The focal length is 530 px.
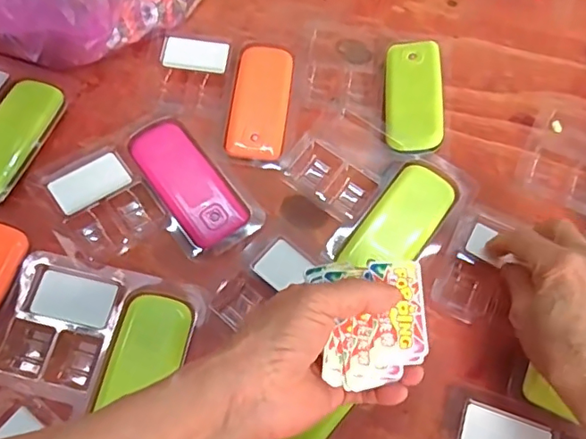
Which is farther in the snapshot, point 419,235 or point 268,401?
point 419,235

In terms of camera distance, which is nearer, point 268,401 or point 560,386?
point 268,401

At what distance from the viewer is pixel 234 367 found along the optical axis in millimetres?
249

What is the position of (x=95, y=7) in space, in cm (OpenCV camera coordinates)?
(-15.1, -16.2, 40.3)

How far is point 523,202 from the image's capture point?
0.418 m

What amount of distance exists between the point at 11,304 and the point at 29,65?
0.208 meters

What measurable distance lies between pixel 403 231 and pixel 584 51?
267 millimetres

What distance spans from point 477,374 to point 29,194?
33.4 centimetres

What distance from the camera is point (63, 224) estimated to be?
14.58 inches

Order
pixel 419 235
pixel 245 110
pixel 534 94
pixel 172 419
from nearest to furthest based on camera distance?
pixel 172 419 → pixel 419 235 → pixel 245 110 → pixel 534 94

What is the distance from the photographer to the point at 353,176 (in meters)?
0.416

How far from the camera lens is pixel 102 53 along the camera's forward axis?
446mm

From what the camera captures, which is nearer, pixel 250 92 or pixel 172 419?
pixel 172 419

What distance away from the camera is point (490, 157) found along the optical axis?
17.27 inches

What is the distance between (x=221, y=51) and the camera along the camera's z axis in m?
0.451

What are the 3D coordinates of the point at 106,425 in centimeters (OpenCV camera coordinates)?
(-8.3, 9.2, 23.5)

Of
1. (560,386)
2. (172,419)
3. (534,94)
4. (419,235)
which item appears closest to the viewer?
(172,419)

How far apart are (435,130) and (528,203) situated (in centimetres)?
9.2

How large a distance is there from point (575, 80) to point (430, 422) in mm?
326

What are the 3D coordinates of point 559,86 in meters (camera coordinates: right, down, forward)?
(0.233, -0.117, 0.472)

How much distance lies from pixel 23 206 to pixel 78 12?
5.96 inches

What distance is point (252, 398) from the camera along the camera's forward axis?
24.9 cm

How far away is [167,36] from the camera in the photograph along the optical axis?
451 mm
